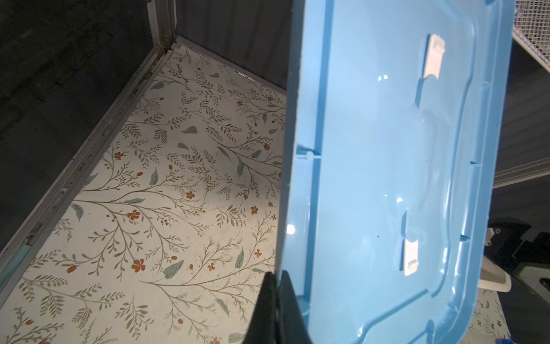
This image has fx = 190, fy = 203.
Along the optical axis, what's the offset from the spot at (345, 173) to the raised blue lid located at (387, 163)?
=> 0.020 m
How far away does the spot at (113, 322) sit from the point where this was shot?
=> 0.269 m
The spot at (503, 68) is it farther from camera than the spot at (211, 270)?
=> No
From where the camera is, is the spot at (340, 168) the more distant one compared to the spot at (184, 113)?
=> No
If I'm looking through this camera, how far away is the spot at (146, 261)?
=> 0.307 m
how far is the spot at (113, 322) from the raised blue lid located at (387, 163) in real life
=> 0.390 m
